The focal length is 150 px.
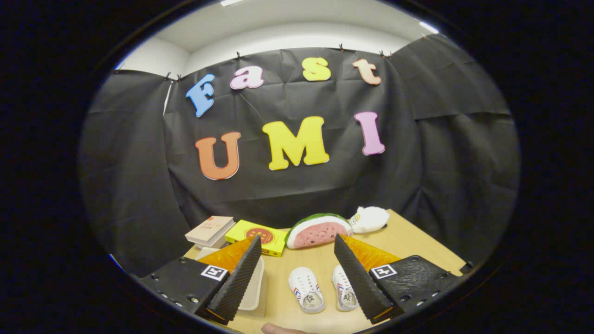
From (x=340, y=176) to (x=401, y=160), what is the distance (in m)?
0.420

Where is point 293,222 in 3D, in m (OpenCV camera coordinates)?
(-0.047, 0.355, 0.848)

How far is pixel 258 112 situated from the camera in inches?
30.48

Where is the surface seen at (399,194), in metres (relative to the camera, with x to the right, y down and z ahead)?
(0.641, 0.174, 0.811)

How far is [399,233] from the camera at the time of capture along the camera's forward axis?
1.666ft

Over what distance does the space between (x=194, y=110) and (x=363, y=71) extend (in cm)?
119.9

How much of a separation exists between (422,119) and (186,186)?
5.364 feet

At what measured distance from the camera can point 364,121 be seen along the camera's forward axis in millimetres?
771

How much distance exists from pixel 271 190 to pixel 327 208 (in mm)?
342

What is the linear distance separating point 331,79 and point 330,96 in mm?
152

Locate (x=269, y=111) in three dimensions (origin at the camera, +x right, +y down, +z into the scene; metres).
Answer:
(-0.179, -0.387, 0.776)

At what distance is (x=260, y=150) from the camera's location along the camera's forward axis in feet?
2.638

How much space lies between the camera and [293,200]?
2.728ft

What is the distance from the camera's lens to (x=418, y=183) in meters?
0.780

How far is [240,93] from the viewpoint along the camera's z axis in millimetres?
754

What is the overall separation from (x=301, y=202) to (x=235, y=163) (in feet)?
1.498

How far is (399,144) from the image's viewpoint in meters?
0.769

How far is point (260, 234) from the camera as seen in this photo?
1.961ft
